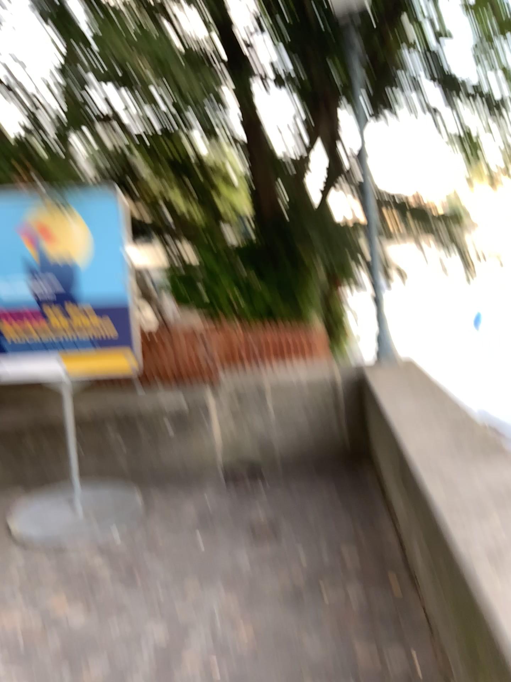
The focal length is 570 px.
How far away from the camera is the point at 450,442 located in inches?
96.6

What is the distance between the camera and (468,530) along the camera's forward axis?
1.73 m

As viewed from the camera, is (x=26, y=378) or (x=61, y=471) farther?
(x=61, y=471)

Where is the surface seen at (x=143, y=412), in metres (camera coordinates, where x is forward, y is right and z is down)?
(4.60, -0.91, 0.60)

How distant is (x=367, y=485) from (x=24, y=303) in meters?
2.72

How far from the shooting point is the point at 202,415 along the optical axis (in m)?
4.60

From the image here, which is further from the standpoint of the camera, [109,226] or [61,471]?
[61,471]

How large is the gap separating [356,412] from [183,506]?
1.49m

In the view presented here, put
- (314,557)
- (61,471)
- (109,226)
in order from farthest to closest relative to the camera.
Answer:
(61,471) → (109,226) → (314,557)

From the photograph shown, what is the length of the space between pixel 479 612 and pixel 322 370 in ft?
10.3

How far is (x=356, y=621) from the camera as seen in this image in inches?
98.3

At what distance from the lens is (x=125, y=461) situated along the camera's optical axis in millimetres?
4668

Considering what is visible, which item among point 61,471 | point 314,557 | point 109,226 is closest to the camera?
point 314,557

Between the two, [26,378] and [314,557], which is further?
[26,378]

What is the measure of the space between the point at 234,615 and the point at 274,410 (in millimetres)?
2048

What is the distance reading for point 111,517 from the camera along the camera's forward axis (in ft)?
12.9

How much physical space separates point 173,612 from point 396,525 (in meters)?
1.22

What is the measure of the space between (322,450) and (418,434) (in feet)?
6.75

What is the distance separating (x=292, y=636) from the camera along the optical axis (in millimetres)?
2453

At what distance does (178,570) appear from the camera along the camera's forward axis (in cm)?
314

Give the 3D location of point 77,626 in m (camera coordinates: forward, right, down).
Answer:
(2.76, -0.87, 1.38)

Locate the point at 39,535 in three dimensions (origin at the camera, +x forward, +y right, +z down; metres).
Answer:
(3.73, -1.42, 1.28)

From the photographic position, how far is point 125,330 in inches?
160
